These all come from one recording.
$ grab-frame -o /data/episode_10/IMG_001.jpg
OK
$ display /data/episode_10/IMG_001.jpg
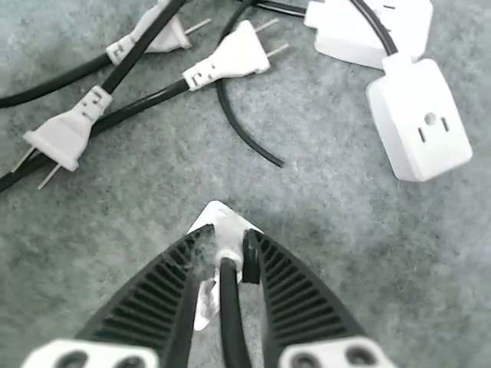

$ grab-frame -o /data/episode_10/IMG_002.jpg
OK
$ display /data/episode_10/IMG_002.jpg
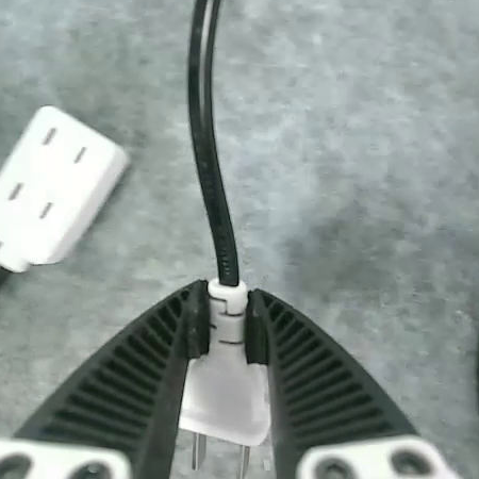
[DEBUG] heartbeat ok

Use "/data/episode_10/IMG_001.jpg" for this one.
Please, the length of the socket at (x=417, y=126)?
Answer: About 5.7 cm, I think.
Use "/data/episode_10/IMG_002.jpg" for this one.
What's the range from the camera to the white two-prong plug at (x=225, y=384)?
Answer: Maybe 13.7 cm.
